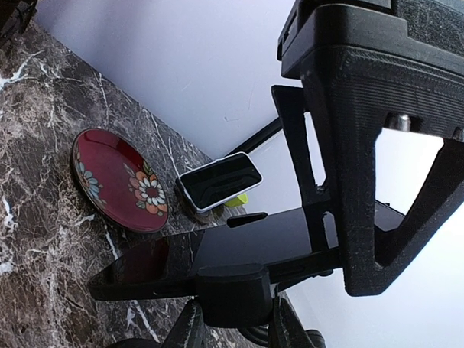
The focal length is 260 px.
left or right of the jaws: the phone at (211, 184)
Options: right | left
left
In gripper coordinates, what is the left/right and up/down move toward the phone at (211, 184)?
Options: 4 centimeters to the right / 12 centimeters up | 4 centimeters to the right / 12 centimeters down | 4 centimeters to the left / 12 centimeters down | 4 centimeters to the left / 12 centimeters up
4 centimeters to the left / 12 centimeters down
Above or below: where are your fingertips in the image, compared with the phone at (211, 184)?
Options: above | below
below
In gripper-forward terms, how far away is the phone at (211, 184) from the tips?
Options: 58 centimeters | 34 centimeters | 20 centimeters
34 centimeters
